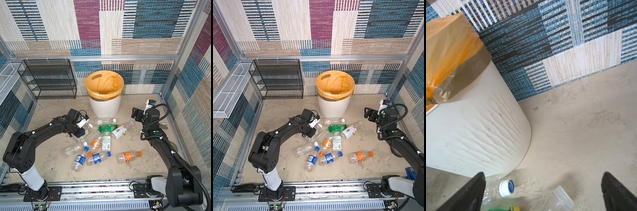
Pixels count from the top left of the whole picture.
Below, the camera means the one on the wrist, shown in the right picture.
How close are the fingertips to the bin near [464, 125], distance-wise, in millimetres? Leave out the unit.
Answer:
168
